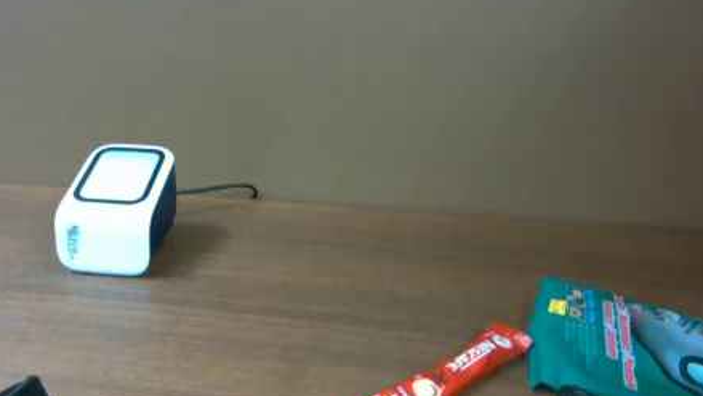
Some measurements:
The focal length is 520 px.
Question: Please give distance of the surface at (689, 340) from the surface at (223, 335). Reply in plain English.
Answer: Straight-line distance, the surface at (689, 340) to the surface at (223, 335): 348 mm.

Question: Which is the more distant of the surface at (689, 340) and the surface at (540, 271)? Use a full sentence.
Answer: Out of the surface at (689, 340) and the surface at (540, 271), the one further from the camera is the surface at (540, 271).

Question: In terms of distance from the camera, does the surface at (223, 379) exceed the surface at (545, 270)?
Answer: no

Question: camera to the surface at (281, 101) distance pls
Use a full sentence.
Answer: Along the camera's viewing axis, the surface at (281, 101) is 593 mm out.

